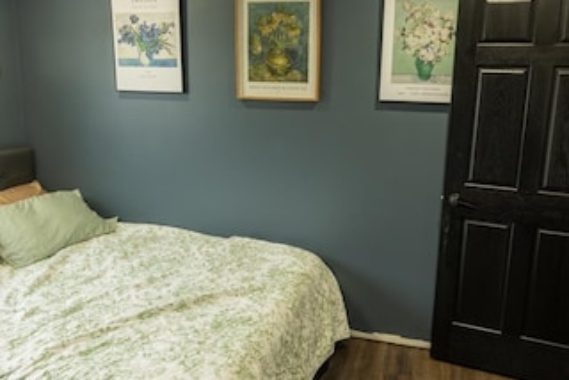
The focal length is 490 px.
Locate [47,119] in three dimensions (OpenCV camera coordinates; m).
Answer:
(-1.58, -0.47, 3.36)

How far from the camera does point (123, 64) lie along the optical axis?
310cm

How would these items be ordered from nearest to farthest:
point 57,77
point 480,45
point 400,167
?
1. point 480,45
2. point 400,167
3. point 57,77

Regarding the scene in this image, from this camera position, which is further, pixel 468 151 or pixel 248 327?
pixel 468 151

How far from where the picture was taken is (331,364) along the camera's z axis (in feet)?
8.99

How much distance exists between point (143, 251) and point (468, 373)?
1.92m

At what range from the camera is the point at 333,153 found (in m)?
2.84

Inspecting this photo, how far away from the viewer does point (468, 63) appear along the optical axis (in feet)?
7.71

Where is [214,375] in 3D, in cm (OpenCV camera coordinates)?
(-22, 61, 163)

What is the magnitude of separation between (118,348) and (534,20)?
7.43 feet

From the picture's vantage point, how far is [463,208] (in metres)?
2.51

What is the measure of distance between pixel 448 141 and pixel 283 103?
3.21 ft

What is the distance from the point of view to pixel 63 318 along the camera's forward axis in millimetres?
2049

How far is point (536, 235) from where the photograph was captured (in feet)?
7.84

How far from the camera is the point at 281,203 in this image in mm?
2993

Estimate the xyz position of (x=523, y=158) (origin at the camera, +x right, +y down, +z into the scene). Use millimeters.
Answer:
(1186, -155, 2337)

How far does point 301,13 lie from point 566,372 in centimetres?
236

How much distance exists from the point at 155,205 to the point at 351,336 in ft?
4.97

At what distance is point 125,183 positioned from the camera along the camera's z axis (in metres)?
3.30

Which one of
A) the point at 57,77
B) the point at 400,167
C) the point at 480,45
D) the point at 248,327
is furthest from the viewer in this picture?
the point at 57,77

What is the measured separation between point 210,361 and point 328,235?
1.37m

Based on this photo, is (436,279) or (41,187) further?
(41,187)

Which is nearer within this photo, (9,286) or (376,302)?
(9,286)
